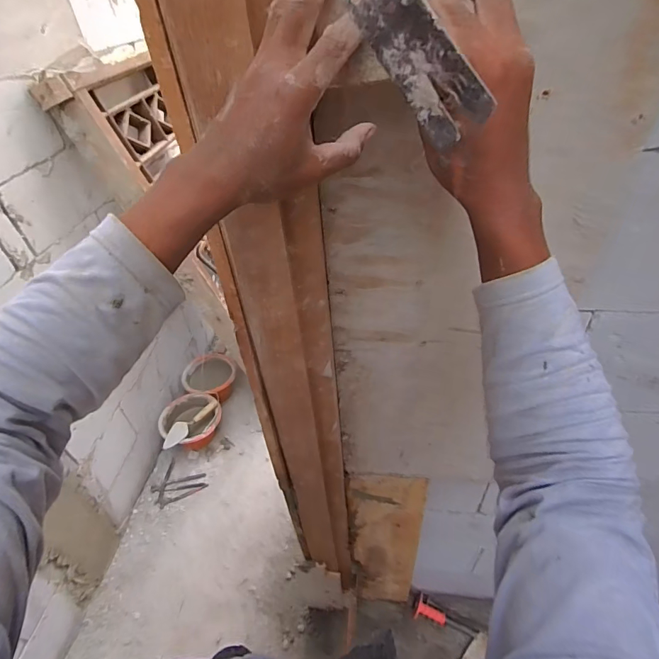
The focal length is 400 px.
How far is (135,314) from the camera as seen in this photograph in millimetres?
302

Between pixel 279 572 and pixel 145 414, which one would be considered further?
pixel 145 414

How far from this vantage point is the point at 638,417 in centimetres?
65.2

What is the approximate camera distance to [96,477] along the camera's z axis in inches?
53.78

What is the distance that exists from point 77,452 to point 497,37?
146.4cm

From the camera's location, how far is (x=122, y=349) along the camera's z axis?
1.013 ft

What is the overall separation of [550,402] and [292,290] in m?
0.297

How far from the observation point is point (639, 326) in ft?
1.746

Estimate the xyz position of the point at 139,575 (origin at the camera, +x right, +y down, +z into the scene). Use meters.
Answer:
(-0.678, 0.877, 1.425)

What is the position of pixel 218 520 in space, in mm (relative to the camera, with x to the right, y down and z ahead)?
(-429, 739, 1549)

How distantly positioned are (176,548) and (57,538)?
0.436 metres

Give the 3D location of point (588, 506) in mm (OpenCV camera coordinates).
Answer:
(184, 126, 285)

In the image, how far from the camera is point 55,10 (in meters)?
1.169

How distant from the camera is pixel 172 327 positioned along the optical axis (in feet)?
5.861

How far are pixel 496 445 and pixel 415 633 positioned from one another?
1264 millimetres

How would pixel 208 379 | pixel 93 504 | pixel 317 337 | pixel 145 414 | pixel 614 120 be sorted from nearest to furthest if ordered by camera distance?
1. pixel 614 120
2. pixel 317 337
3. pixel 93 504
4. pixel 145 414
5. pixel 208 379

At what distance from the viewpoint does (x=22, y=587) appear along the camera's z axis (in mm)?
232

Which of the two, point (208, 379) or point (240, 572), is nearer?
point (240, 572)

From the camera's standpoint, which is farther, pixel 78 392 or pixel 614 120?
pixel 614 120

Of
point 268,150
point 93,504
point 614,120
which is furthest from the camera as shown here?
point 93,504

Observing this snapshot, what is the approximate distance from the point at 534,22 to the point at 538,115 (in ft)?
0.239

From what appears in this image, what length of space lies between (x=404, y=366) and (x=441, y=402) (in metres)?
0.093

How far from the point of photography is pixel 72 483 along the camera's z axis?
4.089 feet
